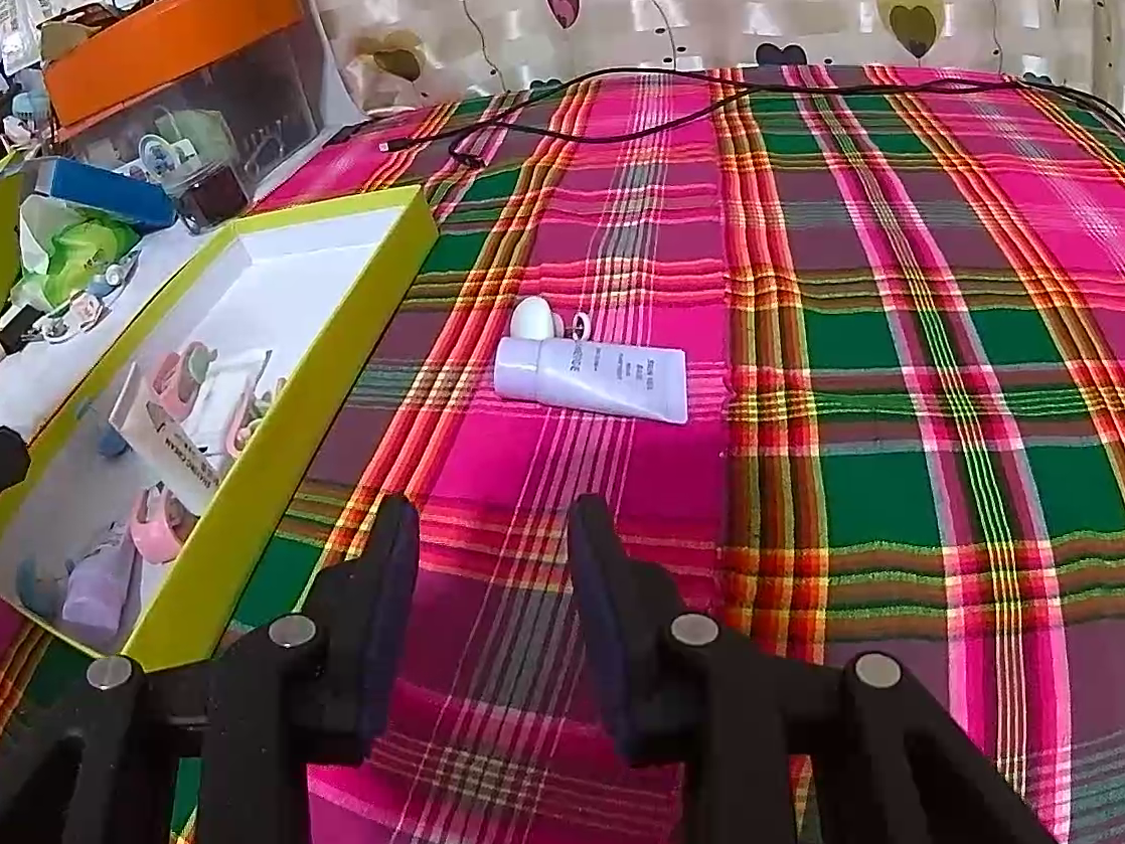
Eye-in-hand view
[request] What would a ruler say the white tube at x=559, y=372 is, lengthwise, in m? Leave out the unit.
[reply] 0.069
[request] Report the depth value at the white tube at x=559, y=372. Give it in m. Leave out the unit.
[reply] 0.213
